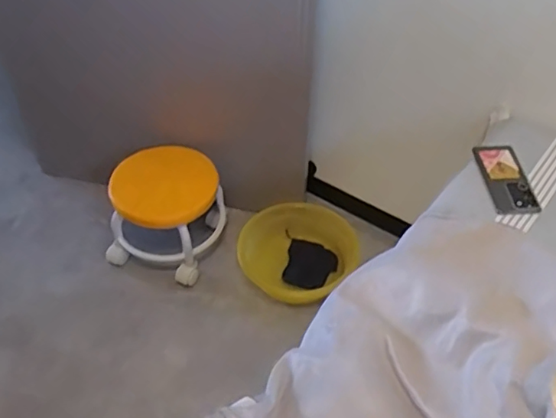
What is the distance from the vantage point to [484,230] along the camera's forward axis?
32.99 inches

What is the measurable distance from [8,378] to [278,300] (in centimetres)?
63.9

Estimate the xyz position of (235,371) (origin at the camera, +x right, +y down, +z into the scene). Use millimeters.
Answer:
(-94, 357, 1208)

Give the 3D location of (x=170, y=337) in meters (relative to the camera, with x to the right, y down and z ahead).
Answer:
(-0.249, 0.300, 1.280)

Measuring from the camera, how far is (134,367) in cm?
124.4

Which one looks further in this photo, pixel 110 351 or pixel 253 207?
pixel 253 207

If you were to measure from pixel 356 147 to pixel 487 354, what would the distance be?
3.021 feet

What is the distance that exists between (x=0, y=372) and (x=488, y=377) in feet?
3.56

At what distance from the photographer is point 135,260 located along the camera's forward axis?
1.38 meters

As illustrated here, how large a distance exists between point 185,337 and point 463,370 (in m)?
0.77

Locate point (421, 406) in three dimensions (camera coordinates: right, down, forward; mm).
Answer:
(165, 228, 639)

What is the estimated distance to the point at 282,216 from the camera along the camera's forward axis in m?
1.45

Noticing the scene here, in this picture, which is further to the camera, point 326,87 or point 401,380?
point 326,87

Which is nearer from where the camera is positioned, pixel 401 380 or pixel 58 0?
pixel 401 380

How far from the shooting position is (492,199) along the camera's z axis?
943mm

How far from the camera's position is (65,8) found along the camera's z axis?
152.5 cm

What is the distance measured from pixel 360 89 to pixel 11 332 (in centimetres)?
104.8

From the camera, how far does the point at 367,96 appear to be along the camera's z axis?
56.17 inches

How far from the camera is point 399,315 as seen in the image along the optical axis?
733mm

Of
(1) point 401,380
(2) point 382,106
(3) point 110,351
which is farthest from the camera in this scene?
(2) point 382,106

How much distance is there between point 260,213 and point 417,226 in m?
0.58

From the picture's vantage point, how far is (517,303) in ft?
2.23

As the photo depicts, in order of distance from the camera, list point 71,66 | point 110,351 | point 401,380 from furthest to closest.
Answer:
1. point 71,66
2. point 110,351
3. point 401,380
